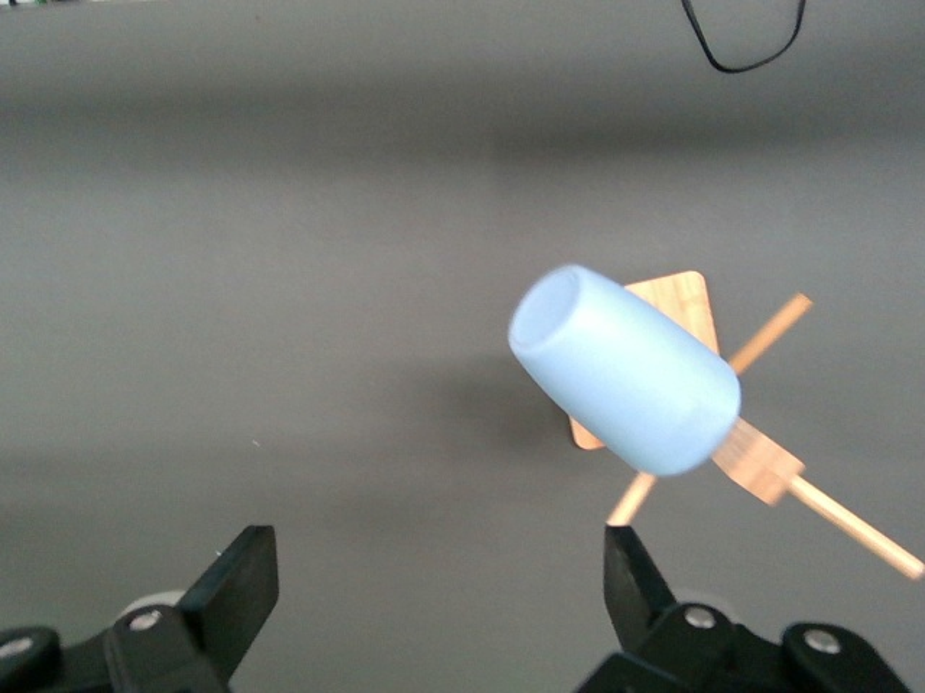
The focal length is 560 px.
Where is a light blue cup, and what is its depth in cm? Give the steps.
Position in the image: (627, 374)
Opposite edges: (527, 292), (717, 445)
Size in pixels = sqrt((717 - 527)^2 + (445 - 292)^2) = 244 px
Physical size: about 12.2 cm
Depth = focal length * physical size / size in pixels = 560 * 12.2 / 244 = 28.0 cm
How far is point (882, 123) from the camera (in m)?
0.528
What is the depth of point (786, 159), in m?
0.542
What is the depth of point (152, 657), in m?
0.094
